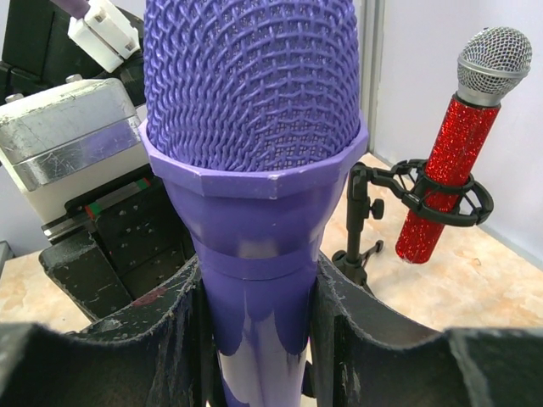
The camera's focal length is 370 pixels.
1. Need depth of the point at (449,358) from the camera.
3.9 cm
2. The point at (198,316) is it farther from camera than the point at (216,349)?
no
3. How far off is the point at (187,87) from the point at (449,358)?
5.9 cm
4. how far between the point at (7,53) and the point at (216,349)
18.8 cm
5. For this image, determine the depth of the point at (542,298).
44.7 cm
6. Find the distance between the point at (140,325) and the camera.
7.5 cm
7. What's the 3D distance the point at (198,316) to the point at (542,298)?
50.4 cm
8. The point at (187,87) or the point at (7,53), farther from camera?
the point at (7,53)
